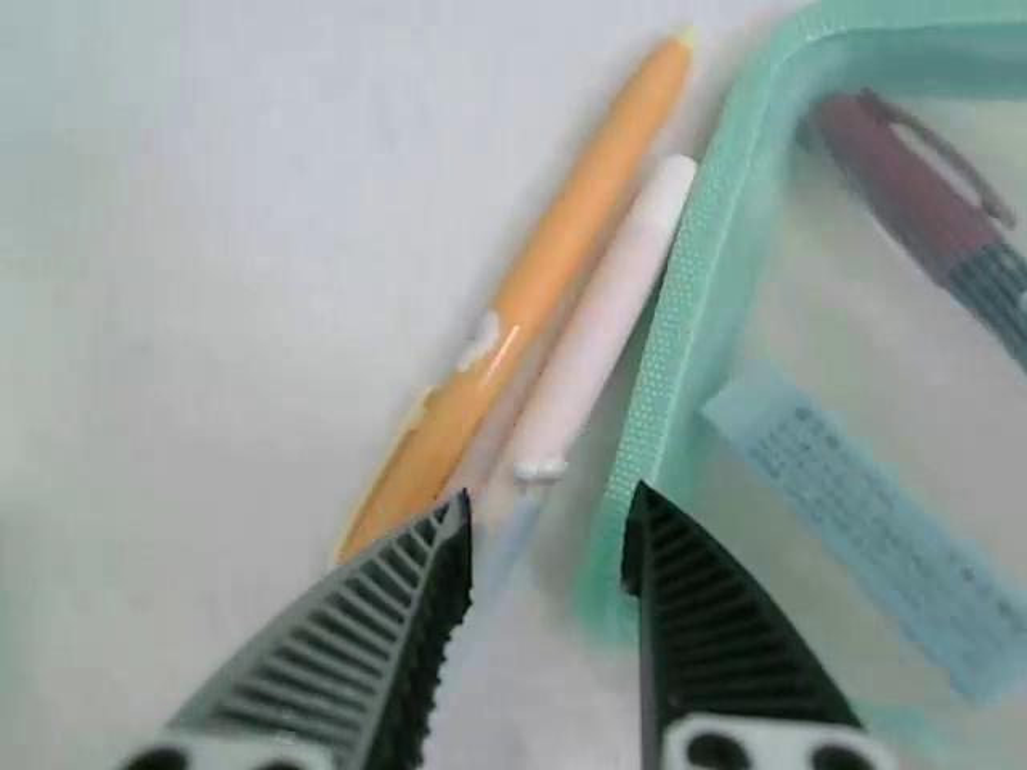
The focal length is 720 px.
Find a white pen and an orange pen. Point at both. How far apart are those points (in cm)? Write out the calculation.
White pen: at (583, 360), depth ≈ 14.4 cm
Orange pen: at (426, 456), depth ≈ 14.7 cm
Gap in the image plane ≈ 3.7 cm
Depth gap = 14.7 - 14.4 = 0.3 cm
Distance = √(gap in the image plane² + depth gap²) = √(3.7² + 0.3²) = 3.7 cm
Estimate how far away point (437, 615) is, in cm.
10.6
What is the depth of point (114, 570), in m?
0.159
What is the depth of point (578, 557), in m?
0.149
